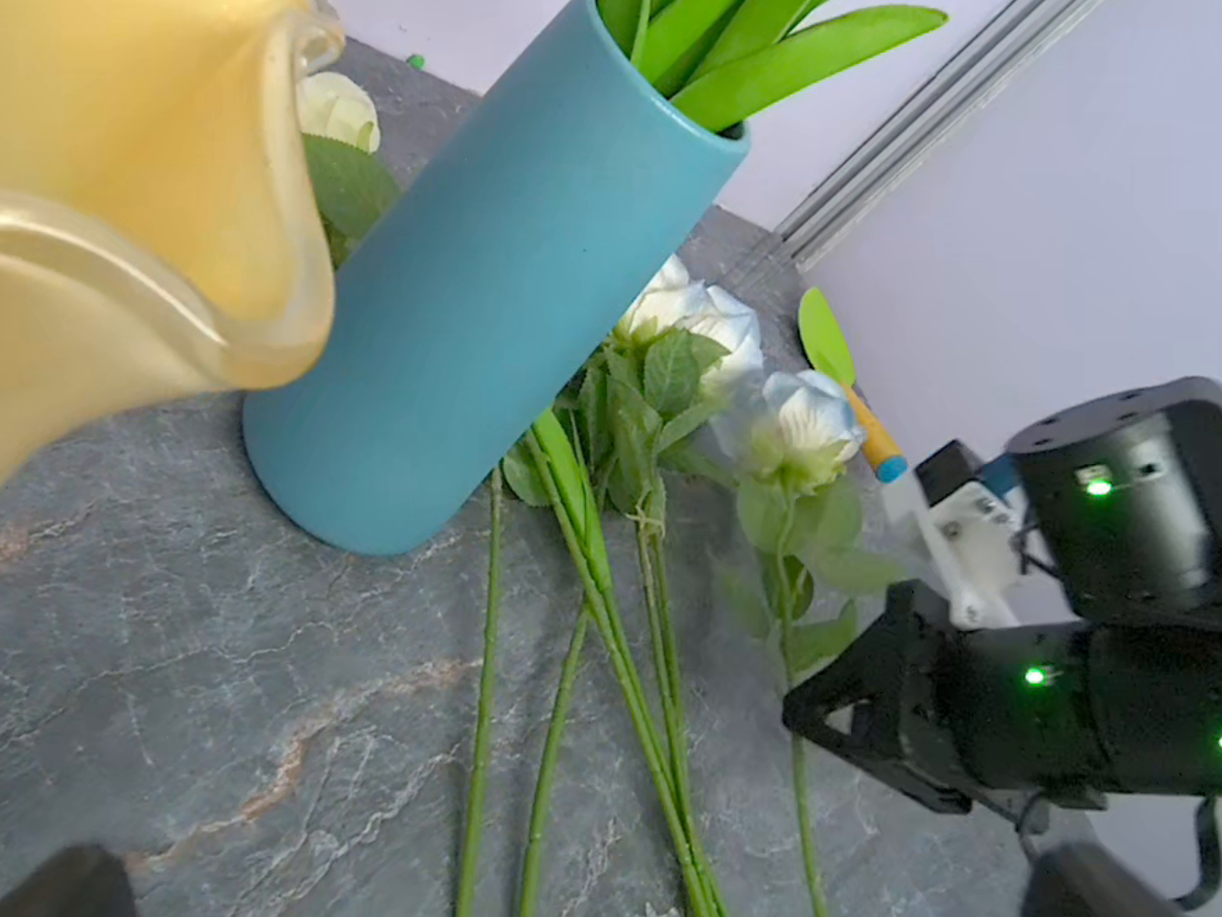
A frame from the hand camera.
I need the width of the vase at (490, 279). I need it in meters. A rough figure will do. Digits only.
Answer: 0.08
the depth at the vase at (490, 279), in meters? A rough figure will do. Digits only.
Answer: 0.30
